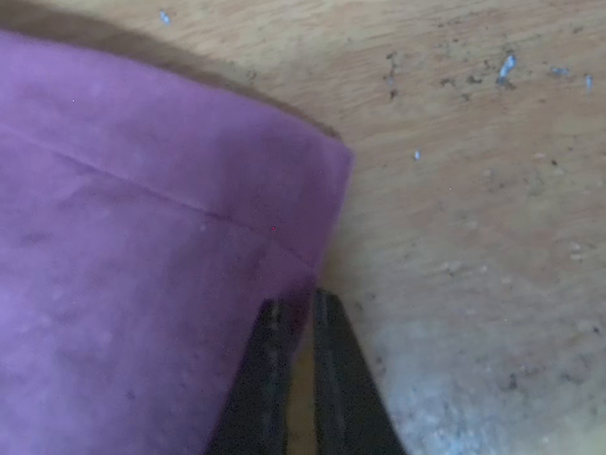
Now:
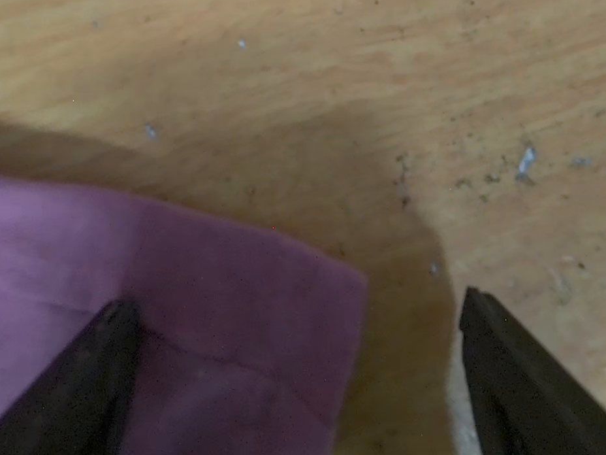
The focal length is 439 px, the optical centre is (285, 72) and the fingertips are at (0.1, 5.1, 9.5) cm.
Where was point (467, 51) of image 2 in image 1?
out of view
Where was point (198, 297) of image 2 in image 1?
[200, 159]
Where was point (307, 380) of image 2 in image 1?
[296, 238]
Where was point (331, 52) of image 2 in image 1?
out of view
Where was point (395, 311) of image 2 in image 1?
[378, 189]
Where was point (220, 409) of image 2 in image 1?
[215, 260]
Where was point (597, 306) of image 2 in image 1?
[567, 200]
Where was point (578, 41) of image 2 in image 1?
out of view
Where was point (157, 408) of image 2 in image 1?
[157, 255]
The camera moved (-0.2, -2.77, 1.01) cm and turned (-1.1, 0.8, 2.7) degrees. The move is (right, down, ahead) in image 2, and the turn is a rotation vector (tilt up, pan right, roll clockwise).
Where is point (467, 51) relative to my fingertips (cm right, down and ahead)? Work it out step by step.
In image 1: out of view, so can't triangulate
Estimated depth: about 11.6 cm
Right of the camera = (x - centre x) * depth / focal length = (467 - 285) * 11.6 / 439 = 4.8 cm
Down from the camera = (y - centre y) * depth / focal length = (51 - 72) * 11.6 / 439 = -0.6 cm
From the fingertips = (right, down, depth) - fingertips = (4.8, -0.6, 11.6) - (0.1, 5.1, 9.5) = (4.7, -5.7, 2.1) cm
Between the fingers? no
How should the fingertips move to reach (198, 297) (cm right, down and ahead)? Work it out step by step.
In image 1: (200, 159)
Lens distortion: small
With the camera's turn undone = (200, 159) rotated by (1.1, -0.8, -2.7) degrees = (198, 155)
Parallax in y = 155 - 297 = -142 px
Pixels from centre = 155 - 72 = 83 px
Depth = (focal length * move down - pixels from centre * move ahead) / parallax = (439 * (-2.77) - 83 * 1.01) / (-142) = (-1216.03 - 83.83) / (-142) = -1299.86 / (-142) = 9.2 cm
Right of the camera: about -1.8 cm
Down from the camera: about 4.4 cm
From the fingertips = (right, down, depth) - fingertips = (-1.8, 4.4, 9.2) - (0.1, 5.1, 9.5) = (-1.9, -0.7, -0.3) cm
Between the fingers? yes
